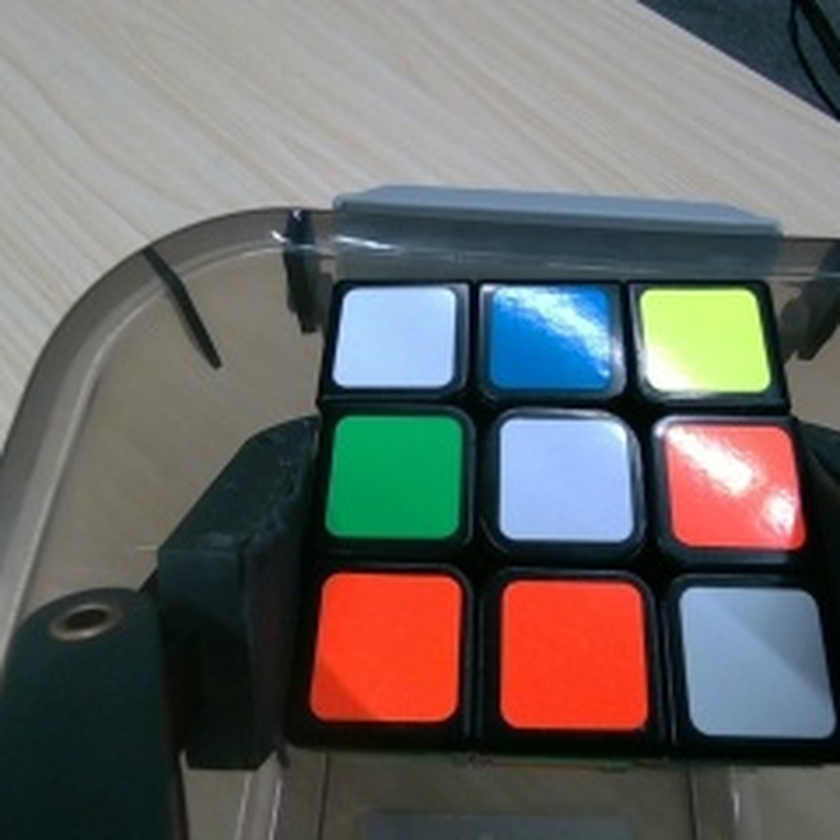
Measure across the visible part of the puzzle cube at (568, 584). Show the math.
Actual size ≈ 5.8 cm
Edge pixels: (568, 281), (568, 754)
Size in pixels = 754 − 281 = 473 px
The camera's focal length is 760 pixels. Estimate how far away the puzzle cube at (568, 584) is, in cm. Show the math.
Depth = focal length × actual size / size in pixels = 760 × 5.8 / 473 = 9.3 cm
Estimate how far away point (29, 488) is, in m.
0.103
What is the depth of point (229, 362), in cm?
13.9
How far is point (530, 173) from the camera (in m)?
0.305
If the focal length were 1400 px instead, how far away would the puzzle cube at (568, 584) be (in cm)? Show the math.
Depth = focal length × actual size / size in pixels = 1400 × 5.8 / 473 = 17.2 cm
